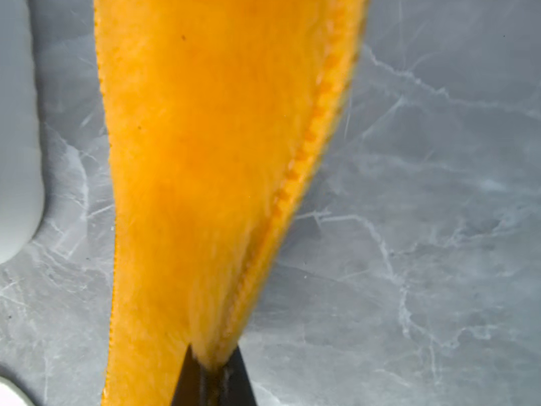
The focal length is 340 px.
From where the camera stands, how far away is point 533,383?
0.623 ft

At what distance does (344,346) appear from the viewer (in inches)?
7.78

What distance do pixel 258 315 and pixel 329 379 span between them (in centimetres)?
4.7

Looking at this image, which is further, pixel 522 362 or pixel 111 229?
pixel 111 229

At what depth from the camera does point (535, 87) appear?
0.201 m

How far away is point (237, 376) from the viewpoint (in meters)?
0.082

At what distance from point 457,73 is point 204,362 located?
0.199m

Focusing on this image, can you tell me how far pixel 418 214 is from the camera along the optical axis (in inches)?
7.87

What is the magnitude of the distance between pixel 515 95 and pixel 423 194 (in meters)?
0.068

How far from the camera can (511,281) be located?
194mm

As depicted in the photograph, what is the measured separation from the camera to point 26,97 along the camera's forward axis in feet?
0.652

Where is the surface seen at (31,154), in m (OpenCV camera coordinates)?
(-0.157, -0.029, 0.197)

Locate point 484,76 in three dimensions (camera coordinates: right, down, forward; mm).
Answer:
(115, -66, 203)

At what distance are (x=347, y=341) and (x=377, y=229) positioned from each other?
5.8 cm

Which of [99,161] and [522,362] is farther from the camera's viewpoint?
[99,161]

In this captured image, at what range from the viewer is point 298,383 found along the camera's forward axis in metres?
0.198

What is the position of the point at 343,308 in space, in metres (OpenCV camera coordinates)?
(0.037, 0.052, 0.199)

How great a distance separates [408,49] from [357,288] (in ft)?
0.431

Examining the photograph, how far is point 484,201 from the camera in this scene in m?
0.198

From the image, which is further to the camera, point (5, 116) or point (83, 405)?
point (83, 405)

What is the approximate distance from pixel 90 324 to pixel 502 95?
272mm
